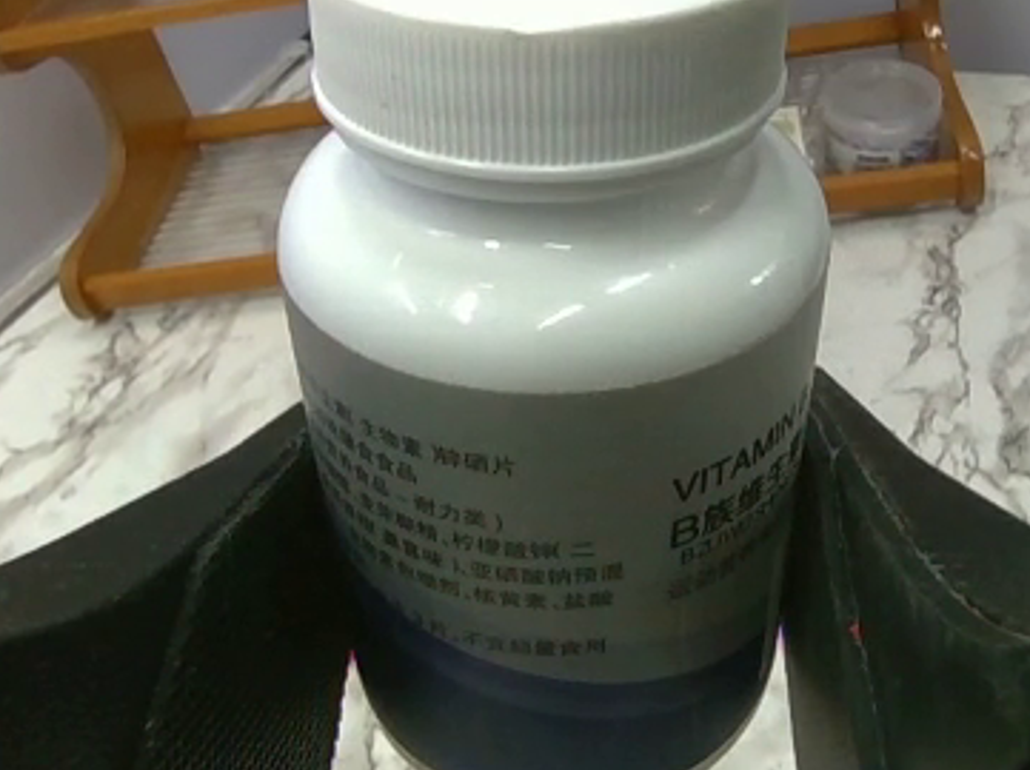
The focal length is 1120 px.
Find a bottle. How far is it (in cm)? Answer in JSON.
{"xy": [552, 240], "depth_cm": 8.5}
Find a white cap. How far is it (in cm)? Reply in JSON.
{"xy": [526, 27], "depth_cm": 7.5}
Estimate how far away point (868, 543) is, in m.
0.093
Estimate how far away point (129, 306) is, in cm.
61.6
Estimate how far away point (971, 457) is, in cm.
44.8
